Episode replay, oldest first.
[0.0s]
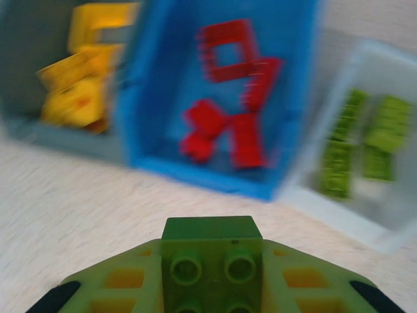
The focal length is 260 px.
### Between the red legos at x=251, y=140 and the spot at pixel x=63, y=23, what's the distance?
They're about 28.4 cm apart.

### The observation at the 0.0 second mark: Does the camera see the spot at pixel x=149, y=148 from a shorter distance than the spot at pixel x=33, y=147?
Yes

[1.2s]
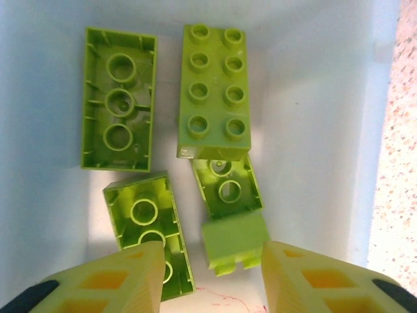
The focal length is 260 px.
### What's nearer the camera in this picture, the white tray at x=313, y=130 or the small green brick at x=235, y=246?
The white tray is in front.

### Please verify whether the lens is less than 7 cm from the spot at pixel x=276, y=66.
No

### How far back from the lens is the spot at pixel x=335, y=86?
8.9 cm from the camera.

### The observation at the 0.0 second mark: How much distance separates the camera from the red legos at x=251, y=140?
I'd estimate 29.3 cm.

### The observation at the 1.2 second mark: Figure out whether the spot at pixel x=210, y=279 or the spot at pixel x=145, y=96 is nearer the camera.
It looks like the spot at pixel x=145, y=96 is nearer.

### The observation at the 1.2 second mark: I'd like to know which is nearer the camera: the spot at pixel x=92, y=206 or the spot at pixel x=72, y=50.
the spot at pixel x=72, y=50

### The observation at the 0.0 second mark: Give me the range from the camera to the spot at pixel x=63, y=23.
I'd say 32.7 cm.

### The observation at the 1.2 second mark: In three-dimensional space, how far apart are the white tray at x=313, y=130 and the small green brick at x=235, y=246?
Best guess: 6.5 cm.

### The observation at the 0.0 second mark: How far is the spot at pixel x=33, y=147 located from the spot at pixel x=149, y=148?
roughly 17.9 cm

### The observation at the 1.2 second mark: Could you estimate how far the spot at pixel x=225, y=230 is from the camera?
It's roughly 12.9 cm from the lens.

